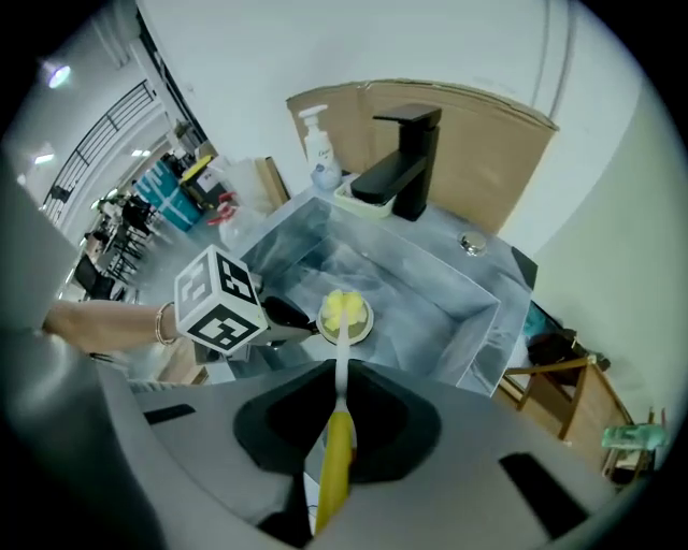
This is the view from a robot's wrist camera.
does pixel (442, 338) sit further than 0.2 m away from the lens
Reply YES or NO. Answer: YES.
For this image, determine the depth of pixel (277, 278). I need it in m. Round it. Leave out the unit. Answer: 0.41
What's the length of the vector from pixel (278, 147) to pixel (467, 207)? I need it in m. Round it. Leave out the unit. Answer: 0.75
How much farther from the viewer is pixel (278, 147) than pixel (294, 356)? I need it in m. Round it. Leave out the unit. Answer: 0.25
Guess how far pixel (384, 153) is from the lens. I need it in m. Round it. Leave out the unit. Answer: 0.29
